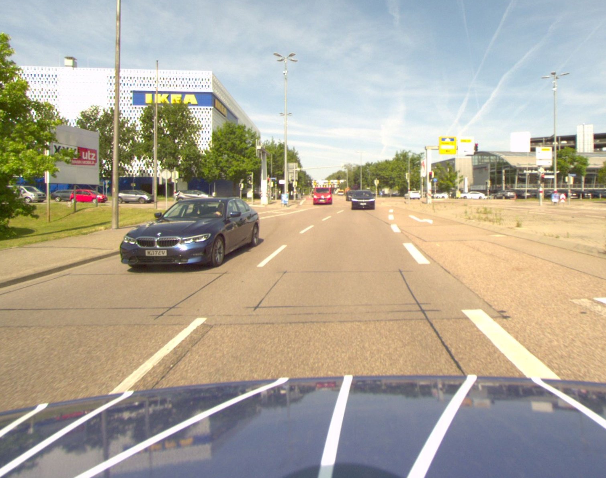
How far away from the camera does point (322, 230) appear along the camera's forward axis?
49.3 feet

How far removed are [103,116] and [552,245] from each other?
81413 millimetres

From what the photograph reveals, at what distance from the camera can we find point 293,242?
12019 mm

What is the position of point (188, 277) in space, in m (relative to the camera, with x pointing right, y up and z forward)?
(-2.16, -0.71, 7.72)

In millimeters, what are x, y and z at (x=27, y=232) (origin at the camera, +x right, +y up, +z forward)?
(-15939, 577, 24139)

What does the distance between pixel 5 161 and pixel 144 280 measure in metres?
10.2

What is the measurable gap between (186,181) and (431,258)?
78.0 meters

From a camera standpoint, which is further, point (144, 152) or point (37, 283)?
point (144, 152)

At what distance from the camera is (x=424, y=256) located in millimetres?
8769

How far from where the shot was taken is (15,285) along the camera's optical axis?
7315 millimetres

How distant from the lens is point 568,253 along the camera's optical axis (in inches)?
317

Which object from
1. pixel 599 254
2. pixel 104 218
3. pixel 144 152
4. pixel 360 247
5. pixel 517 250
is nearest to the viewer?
pixel 599 254

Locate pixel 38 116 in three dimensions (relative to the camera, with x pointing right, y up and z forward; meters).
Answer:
(-10.19, 4.91, 15.35)

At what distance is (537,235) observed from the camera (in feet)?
34.1

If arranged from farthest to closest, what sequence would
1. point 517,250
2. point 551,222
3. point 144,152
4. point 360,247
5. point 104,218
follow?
1. point 144,152
2. point 104,218
3. point 551,222
4. point 360,247
5. point 517,250

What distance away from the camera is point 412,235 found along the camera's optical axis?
12.8 metres

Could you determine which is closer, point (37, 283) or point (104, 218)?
point (37, 283)

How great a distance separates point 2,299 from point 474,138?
36759 mm

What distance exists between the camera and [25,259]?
9.63 meters

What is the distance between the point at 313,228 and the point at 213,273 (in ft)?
28.1

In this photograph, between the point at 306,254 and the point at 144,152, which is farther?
the point at 144,152

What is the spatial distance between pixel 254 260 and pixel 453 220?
1167cm

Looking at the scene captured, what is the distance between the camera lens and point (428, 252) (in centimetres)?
927
